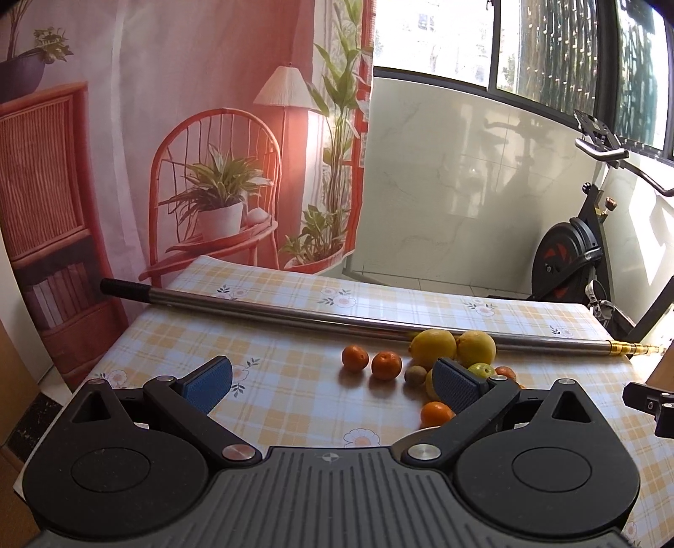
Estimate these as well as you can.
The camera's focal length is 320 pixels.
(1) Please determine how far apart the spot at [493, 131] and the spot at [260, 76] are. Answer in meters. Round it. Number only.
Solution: 1.11
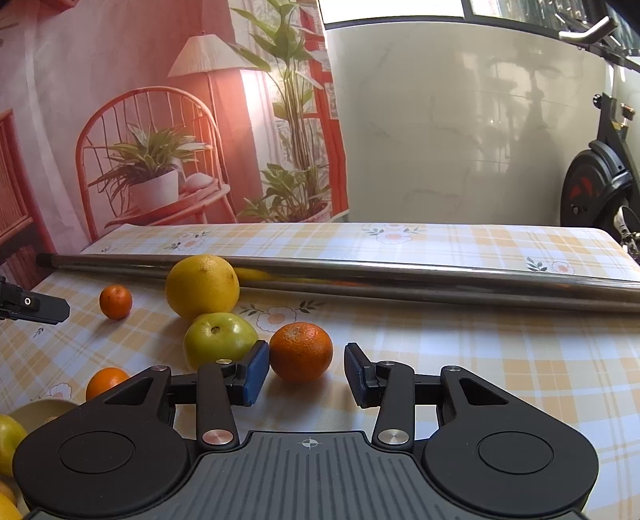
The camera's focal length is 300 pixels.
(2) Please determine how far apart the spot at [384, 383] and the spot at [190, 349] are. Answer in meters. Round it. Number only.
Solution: 0.11
